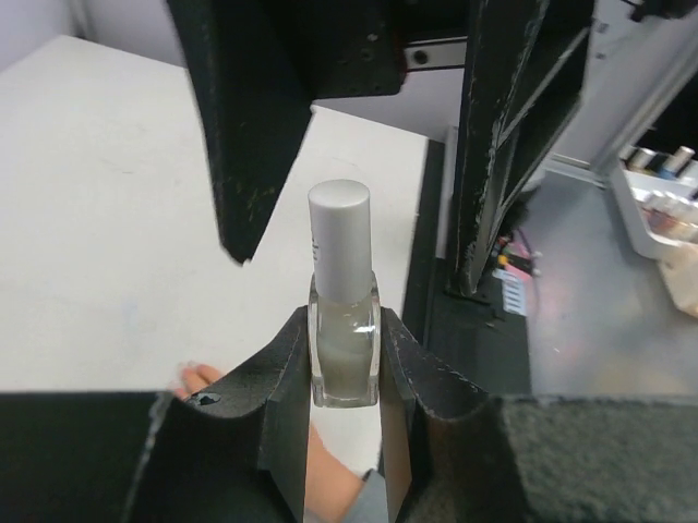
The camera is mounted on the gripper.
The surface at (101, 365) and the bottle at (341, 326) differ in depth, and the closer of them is the bottle at (341, 326).
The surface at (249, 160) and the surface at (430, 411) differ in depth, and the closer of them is the surface at (430, 411).
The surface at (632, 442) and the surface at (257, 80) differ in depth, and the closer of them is the surface at (632, 442).
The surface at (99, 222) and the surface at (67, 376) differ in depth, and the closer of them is the surface at (67, 376).
